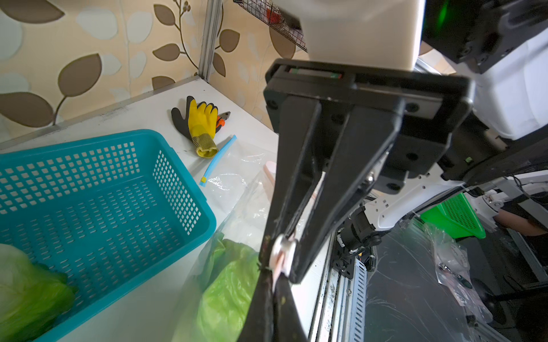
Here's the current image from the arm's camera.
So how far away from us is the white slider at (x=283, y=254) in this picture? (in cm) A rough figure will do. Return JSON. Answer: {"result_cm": 9}
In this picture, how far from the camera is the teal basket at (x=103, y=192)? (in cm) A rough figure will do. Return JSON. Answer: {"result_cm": 40}
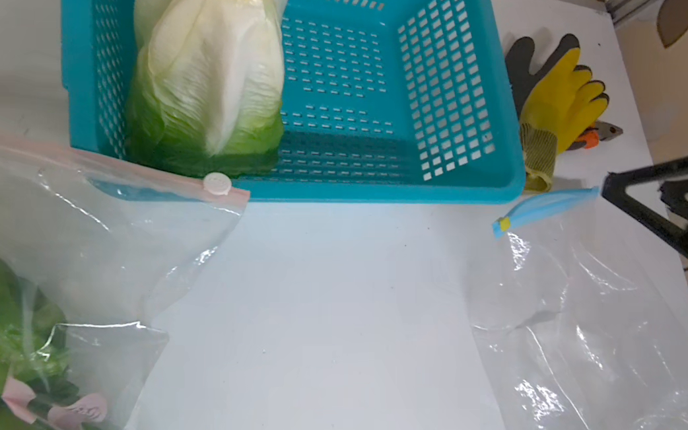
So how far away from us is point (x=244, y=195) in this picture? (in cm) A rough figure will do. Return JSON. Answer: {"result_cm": 25}
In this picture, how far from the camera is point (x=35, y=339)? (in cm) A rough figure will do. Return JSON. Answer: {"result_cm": 19}
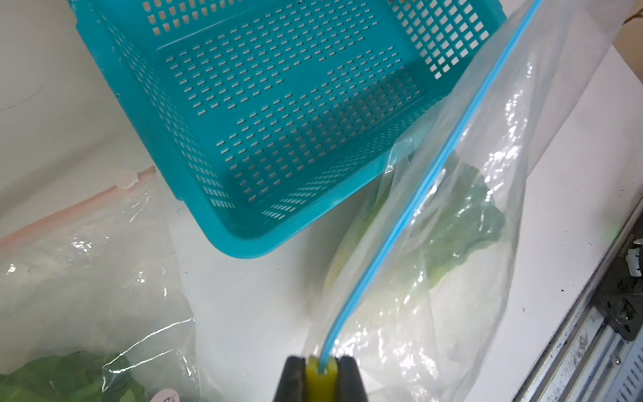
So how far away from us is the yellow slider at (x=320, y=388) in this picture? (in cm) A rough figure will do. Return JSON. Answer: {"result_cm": 9}
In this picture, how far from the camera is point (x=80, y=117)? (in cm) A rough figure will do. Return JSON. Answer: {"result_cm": 31}
